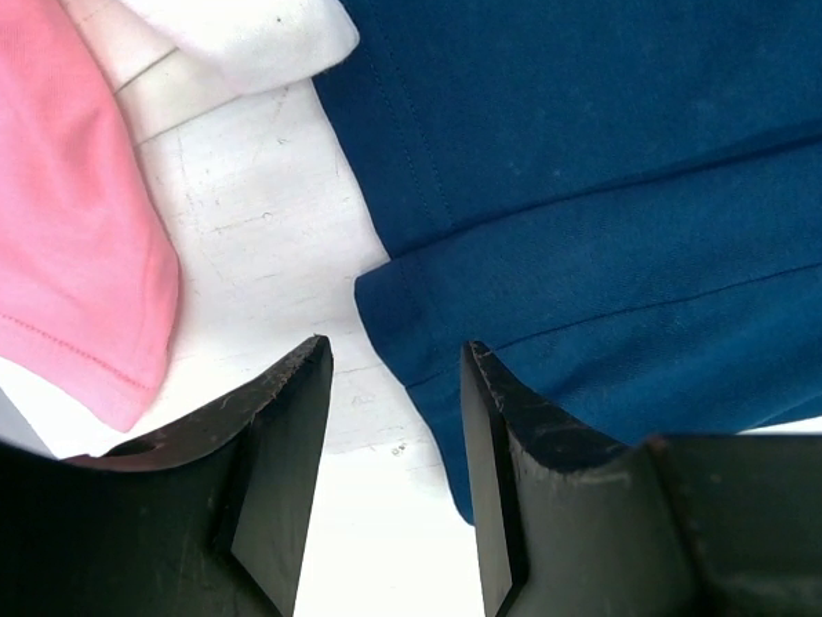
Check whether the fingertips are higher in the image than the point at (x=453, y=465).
Yes.

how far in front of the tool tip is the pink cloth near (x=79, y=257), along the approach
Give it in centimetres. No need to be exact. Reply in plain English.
Moving straight along its axis, the tool tip reaches the level of the pink cloth near (x=79, y=257) after 5 centimetres.

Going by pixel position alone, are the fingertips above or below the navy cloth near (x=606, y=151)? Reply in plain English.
In the 2D image, the fingertips are below the navy cloth near (x=606, y=151).

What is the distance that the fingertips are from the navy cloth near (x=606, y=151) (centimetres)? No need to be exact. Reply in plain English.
The distance separating the navy cloth near (x=606, y=151) from the fingertips is 9 centimetres.

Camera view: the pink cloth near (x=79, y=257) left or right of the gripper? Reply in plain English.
Measured against the claw, the pink cloth near (x=79, y=257) lies left.

